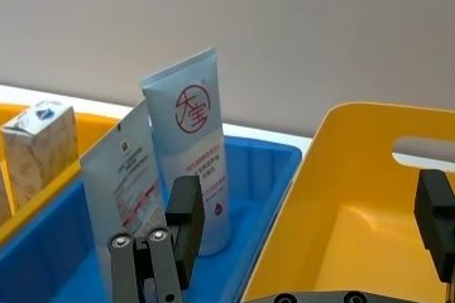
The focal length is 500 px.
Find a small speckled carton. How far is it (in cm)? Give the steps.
Pixel: (39, 138)
Edge pixels: (7, 159), (76, 147)
Apparent span = sqrt((76 - 7)^2 + (159 - 147)^2) = 70 px
Real span: about 6.2 cm
Distance from the camera = focal length * real span / apparent span = 500 * 6.2 / 70 = 44.3 cm
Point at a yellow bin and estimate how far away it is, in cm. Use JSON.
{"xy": [345, 232], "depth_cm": 45.4}
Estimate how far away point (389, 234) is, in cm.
45.2
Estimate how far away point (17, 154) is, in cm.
43.2
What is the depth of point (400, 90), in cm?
54.1
